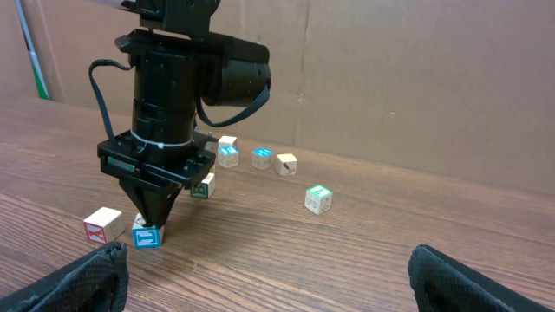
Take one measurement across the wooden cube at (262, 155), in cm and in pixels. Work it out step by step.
Real size ≈ 4.2 cm
Opposite edges: (261, 169), (263, 147)
Size in pixels = √((263 − 261)² + (169 − 147)²) = 22 px
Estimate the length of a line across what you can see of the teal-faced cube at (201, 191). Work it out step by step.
Real size ≈ 4.0 cm
Opposite edges: (194, 197), (214, 181)
Size in pixels = √((214 − 194)² + (197 − 181)²) = 26 px
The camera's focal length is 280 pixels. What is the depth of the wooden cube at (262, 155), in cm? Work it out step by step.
Depth = focal length × real size ÷ size in pixels = 280 × 4.2 ÷ 22 = 53.5 cm
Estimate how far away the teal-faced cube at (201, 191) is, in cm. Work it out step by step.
Depth = focal length × real size ÷ size in pixels = 280 × 4.0 ÷ 26 = 43.1 cm
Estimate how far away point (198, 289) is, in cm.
29.5
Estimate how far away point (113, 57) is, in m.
0.770
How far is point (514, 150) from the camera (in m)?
0.515
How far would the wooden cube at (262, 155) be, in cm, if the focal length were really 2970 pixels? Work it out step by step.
Depth = focal length × real size ÷ size in pixels = 2970 × 4.2 ÷ 22 = 567.0 cm
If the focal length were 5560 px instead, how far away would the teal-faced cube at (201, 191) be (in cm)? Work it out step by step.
Depth = focal length × real size ÷ size in pixels = 5560 × 4.0 ÷ 26 = 855.4 cm
